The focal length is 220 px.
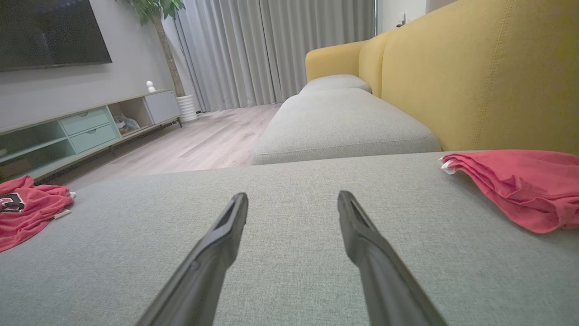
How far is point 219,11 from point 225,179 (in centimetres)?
386.9

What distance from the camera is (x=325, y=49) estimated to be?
103.25 inches

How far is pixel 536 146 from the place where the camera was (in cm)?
48.5

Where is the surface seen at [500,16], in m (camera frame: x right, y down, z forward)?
(0.430, -0.336, 0.427)

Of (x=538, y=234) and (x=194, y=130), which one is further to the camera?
(x=194, y=130)

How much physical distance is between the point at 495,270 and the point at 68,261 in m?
0.47

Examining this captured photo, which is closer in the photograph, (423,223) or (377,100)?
(423,223)

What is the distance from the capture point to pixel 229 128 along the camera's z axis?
2.50 meters

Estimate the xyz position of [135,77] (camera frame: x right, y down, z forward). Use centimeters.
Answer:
(-188.8, -126.1, 266.9)

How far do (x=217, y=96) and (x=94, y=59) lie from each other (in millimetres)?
1823

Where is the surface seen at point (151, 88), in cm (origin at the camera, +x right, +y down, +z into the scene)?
(-170.7, -114.4, 272.4)

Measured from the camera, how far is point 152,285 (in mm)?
223

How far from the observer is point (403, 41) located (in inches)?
38.87

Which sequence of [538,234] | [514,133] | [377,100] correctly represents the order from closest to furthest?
[538,234], [514,133], [377,100]

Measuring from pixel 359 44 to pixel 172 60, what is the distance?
2.43 m

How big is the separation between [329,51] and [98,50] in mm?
2432

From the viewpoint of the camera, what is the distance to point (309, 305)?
182 millimetres

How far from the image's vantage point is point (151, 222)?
1.045 feet

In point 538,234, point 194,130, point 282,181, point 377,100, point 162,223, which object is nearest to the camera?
point 538,234

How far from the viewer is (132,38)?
265.3 centimetres

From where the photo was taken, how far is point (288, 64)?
3421 mm

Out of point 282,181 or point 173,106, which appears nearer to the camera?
point 282,181

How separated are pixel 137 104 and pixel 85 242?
8.934ft
